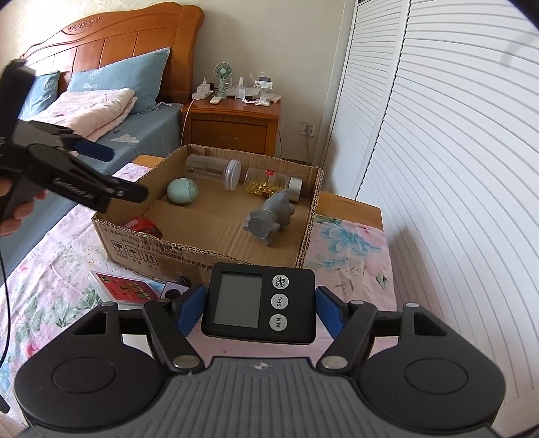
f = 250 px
So that the arms' paths don't cross, which object should the right-hand arm in the image handle, the red toy or the black digital timer? Answer in JSON. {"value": "the black digital timer"}
Of the red toy or the black digital timer, which would a left-moving sweep hit last? Answer in JSON. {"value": "the red toy"}
A robot ignoring depth compares the image sizes of the grey figurine and the black digital timer. Would it underestimate or overestimate the true size of the grey figurine relative to the black digital timer? Answer in JSON. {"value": "underestimate"}
If the camera's view of one object were obstructed by the other after lining them up, which would be getting obstructed, the black digital timer or the red toy? Answer in JSON. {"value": "the red toy"}
